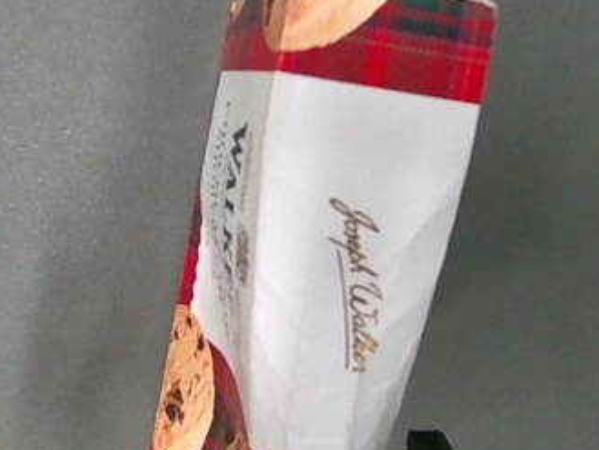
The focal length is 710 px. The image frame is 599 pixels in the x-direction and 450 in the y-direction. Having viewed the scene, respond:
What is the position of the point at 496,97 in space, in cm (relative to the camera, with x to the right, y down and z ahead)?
(6.0, -4.0, 22.2)

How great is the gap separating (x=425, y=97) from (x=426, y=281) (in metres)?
0.03

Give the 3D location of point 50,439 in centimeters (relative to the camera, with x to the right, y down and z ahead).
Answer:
(-7.9, 6.8, 21.8)

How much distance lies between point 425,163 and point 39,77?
0.12 m

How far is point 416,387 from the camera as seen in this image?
0.24 meters

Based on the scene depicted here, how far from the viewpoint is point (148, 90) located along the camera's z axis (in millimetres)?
204

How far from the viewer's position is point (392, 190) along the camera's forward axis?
0.429 feet

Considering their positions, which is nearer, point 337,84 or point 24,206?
point 337,84

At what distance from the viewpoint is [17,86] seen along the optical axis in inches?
7.76

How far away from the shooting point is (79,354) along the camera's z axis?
21.5 cm

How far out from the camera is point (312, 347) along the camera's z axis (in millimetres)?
132

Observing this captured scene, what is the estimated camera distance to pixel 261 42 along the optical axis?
0.469 ft

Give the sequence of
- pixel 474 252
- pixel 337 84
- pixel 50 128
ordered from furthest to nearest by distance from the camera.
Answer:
pixel 474 252
pixel 50 128
pixel 337 84

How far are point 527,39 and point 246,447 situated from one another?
0.15 metres

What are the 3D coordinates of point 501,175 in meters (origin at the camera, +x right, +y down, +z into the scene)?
(0.063, -0.016, 0.227)

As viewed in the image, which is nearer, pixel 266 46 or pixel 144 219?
pixel 266 46

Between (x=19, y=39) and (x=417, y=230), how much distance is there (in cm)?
13.1

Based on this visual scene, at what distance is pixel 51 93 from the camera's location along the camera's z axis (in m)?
0.20

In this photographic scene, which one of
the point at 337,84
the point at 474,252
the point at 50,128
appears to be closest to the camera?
the point at 337,84

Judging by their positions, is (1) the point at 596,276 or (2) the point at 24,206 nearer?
(2) the point at 24,206

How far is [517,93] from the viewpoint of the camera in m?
0.22

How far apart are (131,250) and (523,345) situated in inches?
5.16

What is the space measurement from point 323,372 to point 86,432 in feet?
0.39
